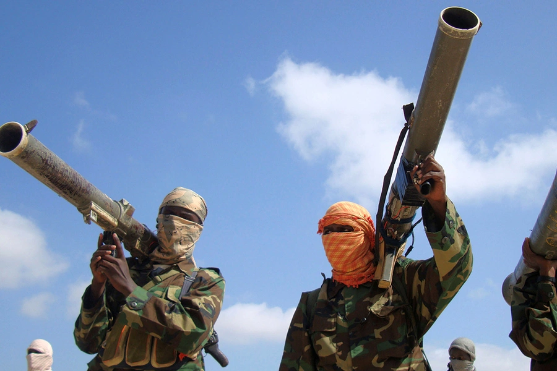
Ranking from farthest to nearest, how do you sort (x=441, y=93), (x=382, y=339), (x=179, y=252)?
(x=179, y=252), (x=382, y=339), (x=441, y=93)

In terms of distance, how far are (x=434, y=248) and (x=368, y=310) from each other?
90cm

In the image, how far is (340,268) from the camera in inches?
184

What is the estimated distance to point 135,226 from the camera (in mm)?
5277

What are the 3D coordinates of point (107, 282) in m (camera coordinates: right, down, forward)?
(-1.72, 0.98, 5.30)

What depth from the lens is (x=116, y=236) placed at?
4.81 metres

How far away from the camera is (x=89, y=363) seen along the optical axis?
486 cm

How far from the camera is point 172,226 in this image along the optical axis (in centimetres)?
527

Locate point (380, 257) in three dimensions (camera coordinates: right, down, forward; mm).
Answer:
(878, 622, 4543)

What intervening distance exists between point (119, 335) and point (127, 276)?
1.69 feet

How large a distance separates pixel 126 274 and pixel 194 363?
1001 mm

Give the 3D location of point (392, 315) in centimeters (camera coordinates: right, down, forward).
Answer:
(94, 107, 433)

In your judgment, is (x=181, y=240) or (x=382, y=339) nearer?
(x=382, y=339)

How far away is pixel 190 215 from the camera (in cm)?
542

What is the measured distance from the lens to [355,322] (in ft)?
14.5

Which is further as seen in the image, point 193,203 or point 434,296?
point 193,203

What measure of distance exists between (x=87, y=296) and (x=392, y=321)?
279 cm

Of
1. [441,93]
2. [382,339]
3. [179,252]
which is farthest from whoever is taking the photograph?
[179,252]

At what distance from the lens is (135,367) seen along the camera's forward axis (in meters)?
4.55

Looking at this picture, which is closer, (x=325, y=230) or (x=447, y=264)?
(x=447, y=264)

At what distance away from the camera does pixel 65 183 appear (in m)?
4.49

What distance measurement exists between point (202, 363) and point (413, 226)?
7.58 feet

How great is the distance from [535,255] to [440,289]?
1072 mm
